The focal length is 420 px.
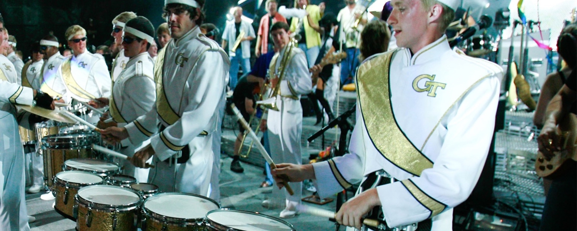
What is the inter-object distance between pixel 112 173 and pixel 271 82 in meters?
2.33

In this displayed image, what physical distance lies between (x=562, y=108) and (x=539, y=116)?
50 cm

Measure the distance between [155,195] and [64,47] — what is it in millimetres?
4139

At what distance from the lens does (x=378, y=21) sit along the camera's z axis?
3.44 m

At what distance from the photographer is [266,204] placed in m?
4.72

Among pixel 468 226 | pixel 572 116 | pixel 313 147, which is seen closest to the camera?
pixel 572 116

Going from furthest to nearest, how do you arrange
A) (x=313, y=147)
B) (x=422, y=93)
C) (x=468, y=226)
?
(x=313, y=147), (x=468, y=226), (x=422, y=93)

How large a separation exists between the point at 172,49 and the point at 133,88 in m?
0.79

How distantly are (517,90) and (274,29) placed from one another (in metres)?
2.56

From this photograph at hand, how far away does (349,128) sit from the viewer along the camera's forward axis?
3.03 meters

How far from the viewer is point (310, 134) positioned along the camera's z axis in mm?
6215

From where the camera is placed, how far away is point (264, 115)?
506cm

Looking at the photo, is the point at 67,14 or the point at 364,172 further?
the point at 67,14

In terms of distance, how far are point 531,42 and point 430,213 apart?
2907mm

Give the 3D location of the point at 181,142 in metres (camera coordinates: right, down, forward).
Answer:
(-0.62, 0.16, 2.43)

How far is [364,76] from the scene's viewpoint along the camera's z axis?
1515 millimetres

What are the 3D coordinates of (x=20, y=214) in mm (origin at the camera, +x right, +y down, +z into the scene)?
(-2224, 821, 3477)

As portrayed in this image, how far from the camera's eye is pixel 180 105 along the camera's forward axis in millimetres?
2592

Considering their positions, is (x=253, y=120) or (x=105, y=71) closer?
(x=105, y=71)

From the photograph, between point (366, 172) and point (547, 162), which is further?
point (547, 162)

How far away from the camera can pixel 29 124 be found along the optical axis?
410 centimetres

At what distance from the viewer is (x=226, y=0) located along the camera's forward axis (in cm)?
734

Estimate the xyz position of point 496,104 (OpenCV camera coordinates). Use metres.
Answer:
(0.60, -0.03, 1.20)
